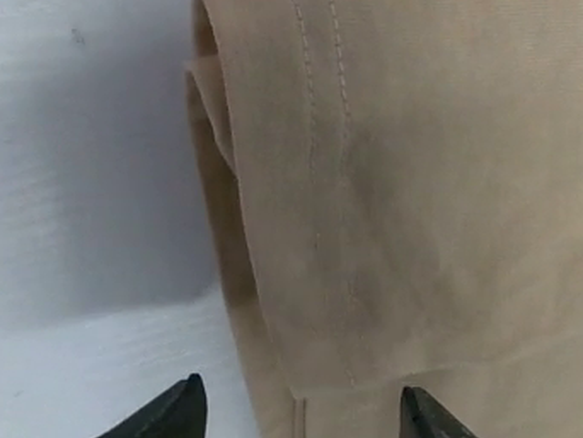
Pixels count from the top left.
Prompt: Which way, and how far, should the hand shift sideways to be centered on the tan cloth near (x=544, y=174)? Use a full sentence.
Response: The arm's lateral step to align the jaws with the tan cloth near (x=544, y=174) is 55 mm right.

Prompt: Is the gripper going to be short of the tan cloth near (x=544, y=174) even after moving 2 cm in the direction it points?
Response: yes

